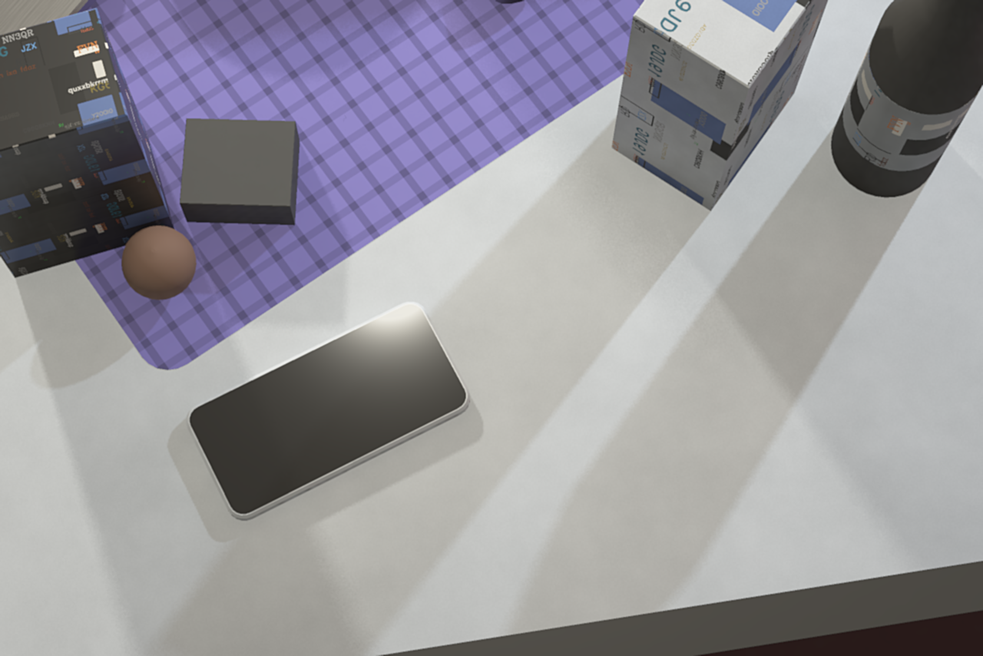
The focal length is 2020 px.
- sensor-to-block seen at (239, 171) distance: 42.9 in.
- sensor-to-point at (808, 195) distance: 44.1 in.
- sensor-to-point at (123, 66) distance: 44.9 in.
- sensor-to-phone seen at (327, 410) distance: 42.2 in.
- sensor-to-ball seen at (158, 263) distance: 41.9 in.
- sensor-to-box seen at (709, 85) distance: 38.7 in.
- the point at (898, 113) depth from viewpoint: 40.1 in.
